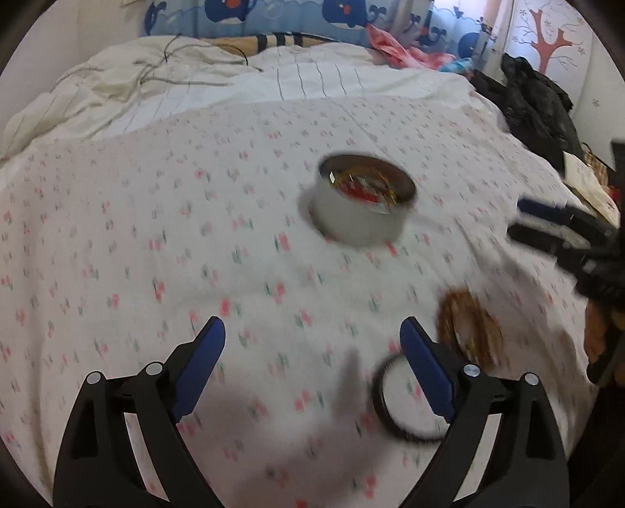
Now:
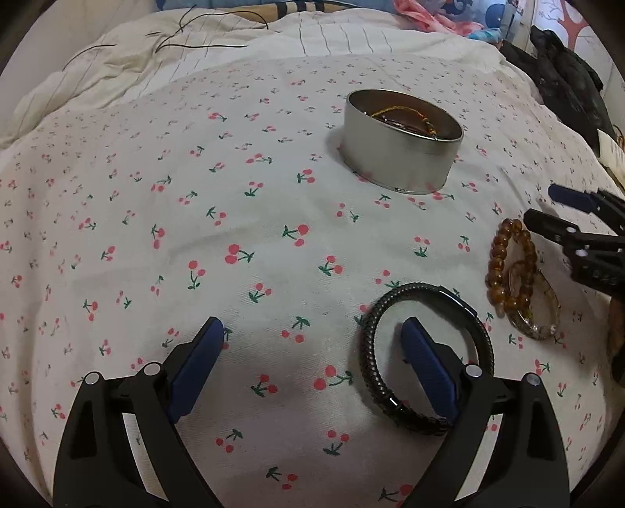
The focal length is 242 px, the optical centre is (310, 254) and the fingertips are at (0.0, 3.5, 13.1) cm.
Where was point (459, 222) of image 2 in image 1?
[410, 277]
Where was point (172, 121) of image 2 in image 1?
[160, 172]
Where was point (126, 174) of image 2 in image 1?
[122, 226]
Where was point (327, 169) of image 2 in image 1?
[299, 235]
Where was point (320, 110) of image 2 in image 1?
[294, 168]
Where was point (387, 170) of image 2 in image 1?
[349, 234]
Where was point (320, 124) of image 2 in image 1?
[294, 184]
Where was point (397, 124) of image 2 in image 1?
[362, 180]
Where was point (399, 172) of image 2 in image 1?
[359, 235]
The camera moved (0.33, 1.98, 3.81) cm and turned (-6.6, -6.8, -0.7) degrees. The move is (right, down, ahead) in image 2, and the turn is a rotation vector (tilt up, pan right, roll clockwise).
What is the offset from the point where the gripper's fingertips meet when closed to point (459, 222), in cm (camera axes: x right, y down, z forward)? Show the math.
In image 1: (410, 277)
Lens distortion: too large to triangulate
Estimated depth ≈ 14.7 cm
Right of the camera ≈ 10.6 cm
Down from the camera ≈ -2.3 cm
Offset = (right, down, depth) − fingertips = (10.6, -2.3, 14.7) − (0.0, 3.5, 13.1) = (10.6, -5.8, 1.6) cm
Between the fingers? no
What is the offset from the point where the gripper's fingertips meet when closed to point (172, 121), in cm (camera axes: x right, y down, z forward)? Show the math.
In image 1: (160, 172)
Lens distortion: too large to triangulate
Estimated depth ≈ 20.4 cm
Right of the camera ≈ -15.2 cm
Down from the camera ≈ -14.7 cm
Offset = (right, down, depth) − fingertips = (-15.2, -14.7, 20.4) − (0.0, 3.5, 13.1) = (-15.2, -18.2, 7.3) cm
Between the fingers? no
